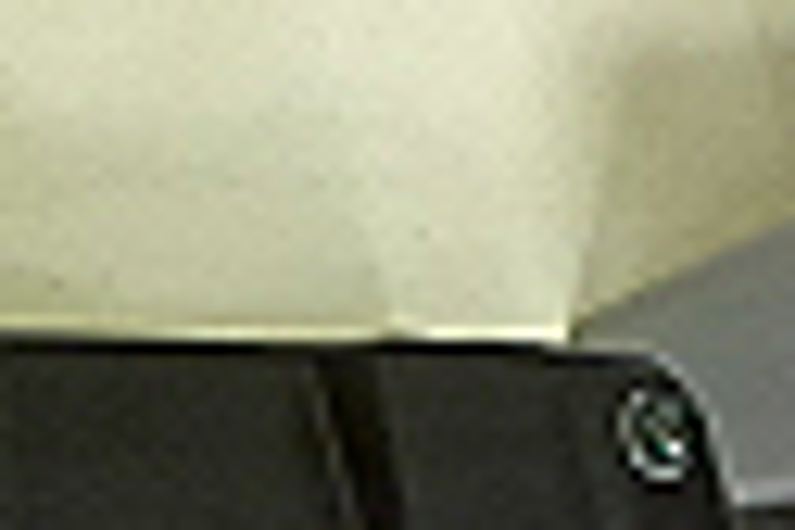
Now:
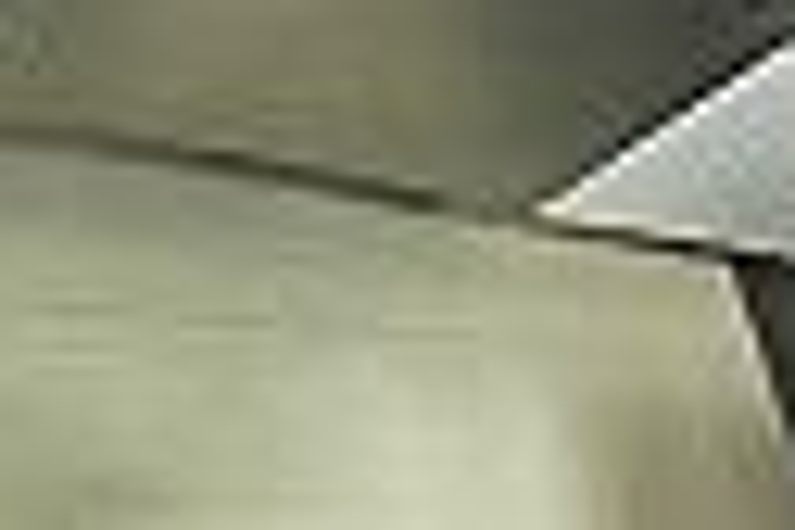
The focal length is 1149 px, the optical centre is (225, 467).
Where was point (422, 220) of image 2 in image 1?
out of view
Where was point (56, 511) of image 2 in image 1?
out of view
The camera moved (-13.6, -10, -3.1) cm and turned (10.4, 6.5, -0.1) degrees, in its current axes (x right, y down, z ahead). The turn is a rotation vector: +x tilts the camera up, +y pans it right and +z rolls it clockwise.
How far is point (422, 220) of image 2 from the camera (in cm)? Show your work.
Match in image 1: out of view, so can't triangulate
Depth ≈ 117.8 cm
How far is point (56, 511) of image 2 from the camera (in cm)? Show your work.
Match in image 1: out of view, so can't triangulate
Depth ≈ 84.1 cm
